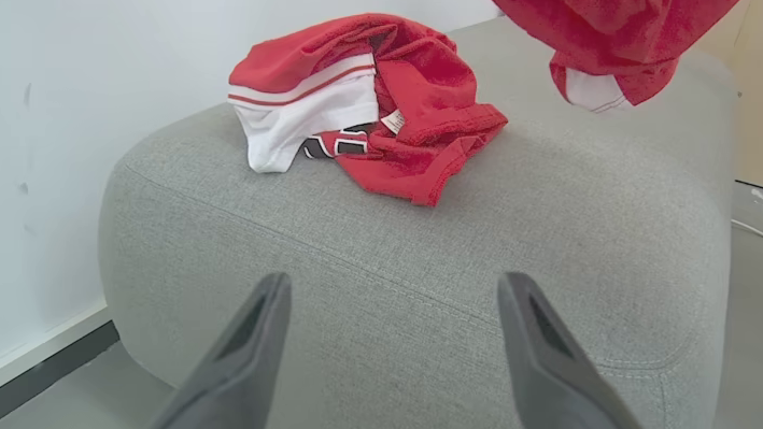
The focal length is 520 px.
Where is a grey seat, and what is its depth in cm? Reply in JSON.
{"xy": [455, 290], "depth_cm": 36.1}
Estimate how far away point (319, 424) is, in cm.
43.1
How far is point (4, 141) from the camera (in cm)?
50.9
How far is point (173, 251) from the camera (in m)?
0.446
